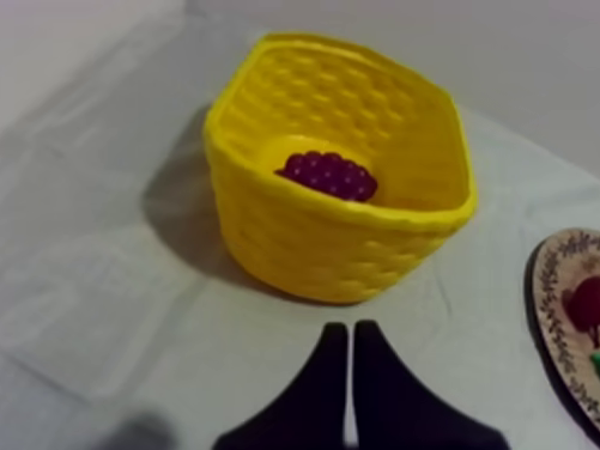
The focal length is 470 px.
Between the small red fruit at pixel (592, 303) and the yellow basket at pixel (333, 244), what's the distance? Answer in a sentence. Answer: The distance of the small red fruit at pixel (592, 303) from the yellow basket at pixel (333, 244) is about 27.5 cm.
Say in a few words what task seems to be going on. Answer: Moving toy fruit between containers
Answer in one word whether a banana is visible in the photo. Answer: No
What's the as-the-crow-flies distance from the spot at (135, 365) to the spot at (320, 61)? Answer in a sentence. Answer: distance from the spot at (135, 365) to the spot at (320, 61) is roughly 31.7 cm
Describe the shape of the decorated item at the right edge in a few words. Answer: Rounded, likely oval
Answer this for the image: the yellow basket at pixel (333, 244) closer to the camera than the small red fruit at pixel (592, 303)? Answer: yes
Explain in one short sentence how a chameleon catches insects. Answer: A chameleon catches insects by shooting out its long, sticky tongue.
